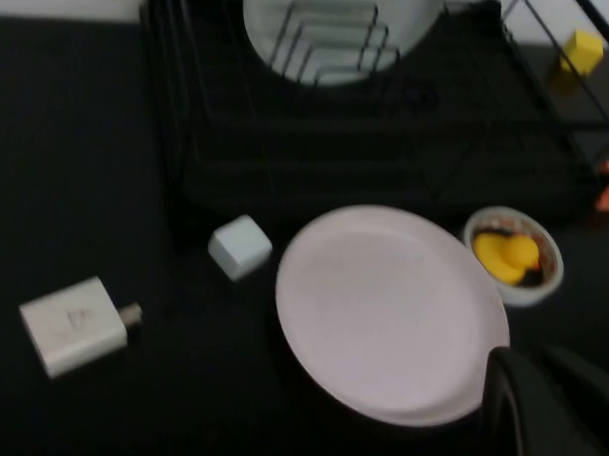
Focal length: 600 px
Input: Compute the depth of the black counter at (73,171) in camera coordinates.
[A] 80 centimeters [B] 50 centimeters
Output: [B]
Input: Checking: how far is the grey-white plate at (343,32) from my camera right now?
[A] 102 centimeters [B] 58 centimeters [C] 181 centimeters
Output: [B]
Input: If I'm looking through this camera, how far away is the yellow duck at (505,255)?
[A] 24 centimeters [B] 51 centimeters [C] 11 centimeters
Output: [B]
